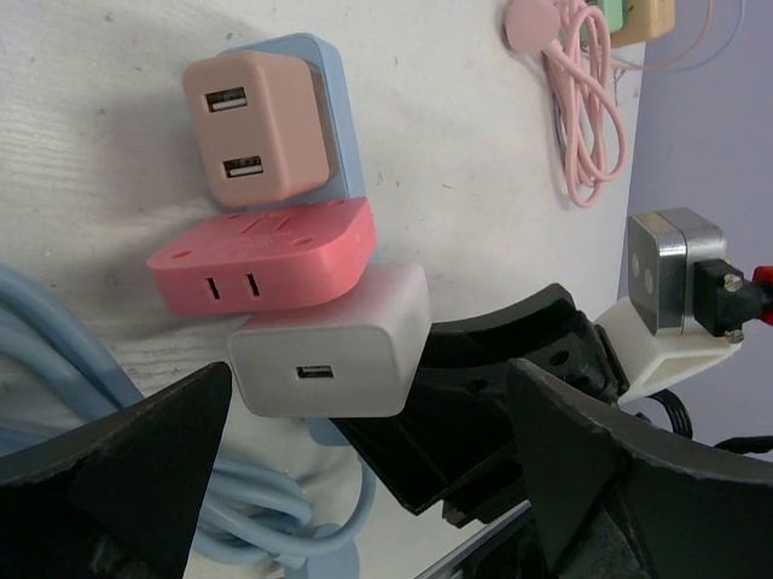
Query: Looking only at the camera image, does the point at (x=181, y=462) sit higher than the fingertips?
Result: no
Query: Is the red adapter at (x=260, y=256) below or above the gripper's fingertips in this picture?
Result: above
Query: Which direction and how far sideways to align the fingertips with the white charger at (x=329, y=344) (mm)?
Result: left by 10 millimeters
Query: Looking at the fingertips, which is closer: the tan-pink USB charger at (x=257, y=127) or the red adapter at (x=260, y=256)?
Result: the red adapter
